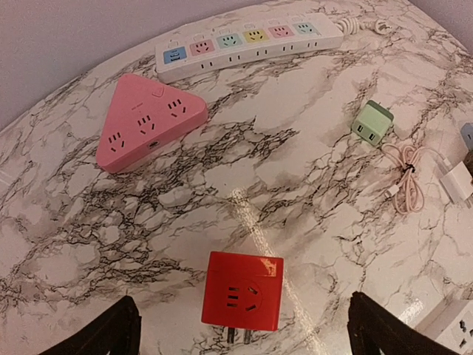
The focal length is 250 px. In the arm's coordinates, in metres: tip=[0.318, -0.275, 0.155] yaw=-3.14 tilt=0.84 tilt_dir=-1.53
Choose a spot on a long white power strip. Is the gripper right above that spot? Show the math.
Long white power strip: pixel (239, 44)
Spot straight below the gripper: (250, 300)
Offset right in the image ~ -0.007 m
Offset up in the image ~ 0.331 m
Image right, in the arm's axes = (cos(yaw), sin(yaw)) = (cos(-3.14), sin(-3.14)) = (-1.000, -0.002)
Image up, in the arm's axes = (-sin(yaw), cos(yaw)) = (0.002, -1.000)
Move = offset right * image right + offset up * image up = -0.007 * (-1.000, -0.002) + 0.331 * (0.002, -1.000) = (0.008, -0.331) m
Target = tip + move = (0.318, -0.275) + (0.008, -0.331) = (0.326, -0.606) m
Distance to move = sqrt(0.008**2 + (-0.331)**2) = 0.331 m
Lined up (within 0.02 m)? 0.331 >= 0.02, so no
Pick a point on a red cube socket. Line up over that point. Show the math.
Red cube socket: pixel (244, 286)
Spot straight below the gripper: (250, 300)
Offset right in the image ~ -0.004 m
Offset up in the image ~ 0.011 m
Image right, in the arm's axes = (cos(yaw), sin(yaw)) = (cos(-3.14), sin(-3.14)) = (-1.000, -0.002)
Image up, in the arm's axes = (-sin(yaw), cos(yaw)) = (0.002, -1.000)
Move = offset right * image right + offset up * image up = -0.004 * (-1.000, -0.002) + 0.011 * (0.002, -1.000) = (0.004, -0.011) m
Target = tip + move = (0.318, -0.275) + (0.004, -0.011) = (0.322, -0.286) m
Distance to move = sqrt(0.004**2 + (-0.011)**2) = 0.012 m
Lined up to begin with (within 0.02 m)? 0.012 < 0.02, so yes
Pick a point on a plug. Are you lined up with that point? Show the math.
Plug: pixel (372, 123)
Spot straight below the gripper: (250, 300)
Offset right in the image ~ 0.151 m
Offset up in the image ~ 0.181 m
Image right, in the arm's axes = (cos(yaw), sin(yaw)) = (cos(-3.14), sin(-3.14)) = (-1.000, -0.002)
Image up, in the arm's axes = (-sin(yaw), cos(yaw)) = (0.002, -1.000)
Move = offset right * image right + offset up * image up = 0.151 * (-1.000, -0.002) + 0.181 * (0.002, -1.000) = (-0.151, -0.181) m
Target = tip + move = (0.318, -0.275) + (-0.151, -0.181) = (0.167, -0.456) m
Distance to move = sqrt((-0.151)**2 + (-0.181)**2) = 0.236 m
Lined up (within 0.02 m)? 0.236 >= 0.02, so no
